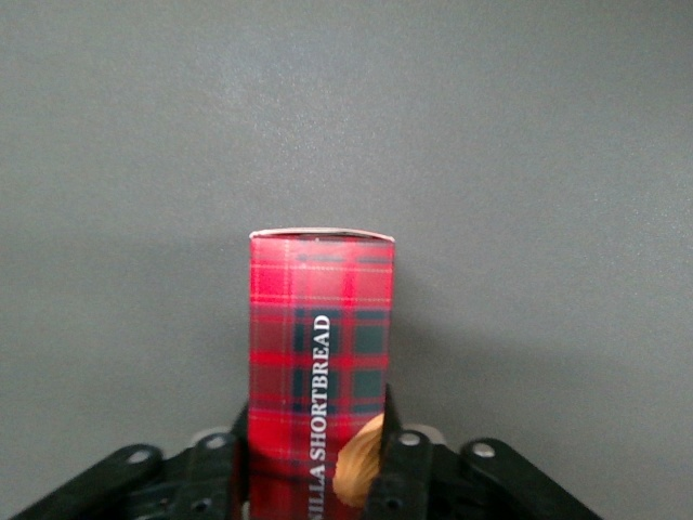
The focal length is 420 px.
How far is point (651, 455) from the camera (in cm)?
22.3
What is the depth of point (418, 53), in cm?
21.0
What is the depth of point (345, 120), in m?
0.211
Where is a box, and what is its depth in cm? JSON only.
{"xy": [321, 281], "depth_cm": 11.1}
